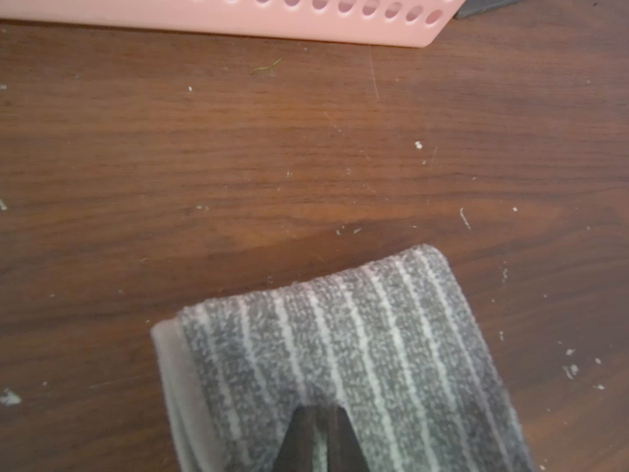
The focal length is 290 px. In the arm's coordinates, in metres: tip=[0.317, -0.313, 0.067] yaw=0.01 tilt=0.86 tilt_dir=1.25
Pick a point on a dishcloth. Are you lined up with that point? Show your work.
Dishcloth: at (350, 326)
Where the gripper would land if lowered vertically: (317, 404)
Gap right in the image ~ 0.012 m
Gap up in the image ~ 0.024 m
Image right, in the arm's axes = (cos(yaw), sin(yaw)) = (cos(0.01), sin(0.01)) = (1.000, 0.010)
Image up, in the arm's axes = (-sin(yaw), cos(yaw)) = (-0.010, 1.000)
Move = gap right * image right + gap up * image up = 0.012 * (1.000, 0.010) + 0.024 * (-0.010, 1.000) = (0.012, 0.024) m
Target = tip + move = (0.317, -0.313) + (0.012, 0.024) = (0.329, -0.289) m
Distance to move = sqrt(0.012**2 + 0.024**2) = 0.027 m
Lined up (within 0.02 m)? 0.027 >= 0.02, so no
